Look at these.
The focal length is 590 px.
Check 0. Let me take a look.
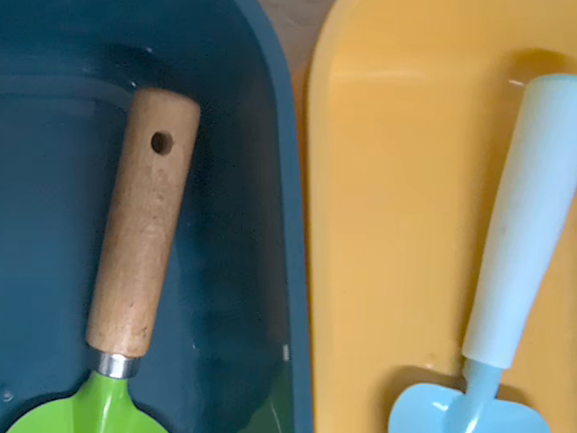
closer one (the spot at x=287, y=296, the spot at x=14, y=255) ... the spot at x=287, y=296
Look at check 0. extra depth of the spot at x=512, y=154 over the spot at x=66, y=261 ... 2 inches
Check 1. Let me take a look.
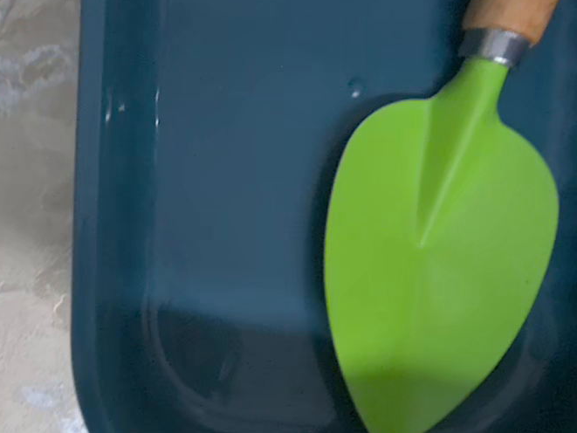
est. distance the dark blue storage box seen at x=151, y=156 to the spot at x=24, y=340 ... 3 inches
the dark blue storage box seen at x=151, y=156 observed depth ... 7 inches
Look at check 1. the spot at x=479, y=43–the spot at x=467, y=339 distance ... 3 inches
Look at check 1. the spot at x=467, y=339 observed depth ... 8 inches
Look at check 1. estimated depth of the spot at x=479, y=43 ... 8 inches
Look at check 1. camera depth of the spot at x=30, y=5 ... 7 inches
